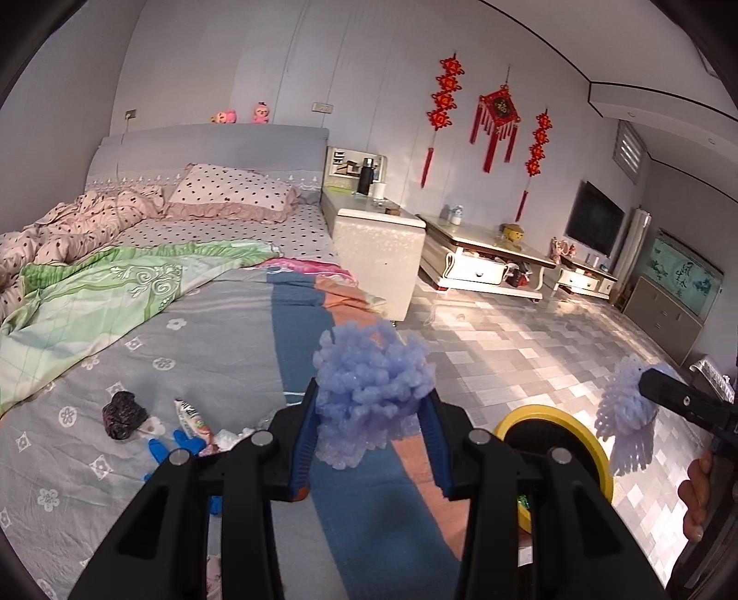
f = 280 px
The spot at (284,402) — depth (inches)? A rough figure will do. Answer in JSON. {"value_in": 16}
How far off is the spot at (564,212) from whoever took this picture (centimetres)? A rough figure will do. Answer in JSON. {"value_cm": 284}
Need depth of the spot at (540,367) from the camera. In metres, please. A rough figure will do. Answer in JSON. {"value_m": 1.56}
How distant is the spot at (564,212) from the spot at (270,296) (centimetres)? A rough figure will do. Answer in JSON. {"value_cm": 373}
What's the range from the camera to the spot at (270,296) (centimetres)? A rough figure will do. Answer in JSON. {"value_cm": 66}
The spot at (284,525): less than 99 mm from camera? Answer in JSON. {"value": false}
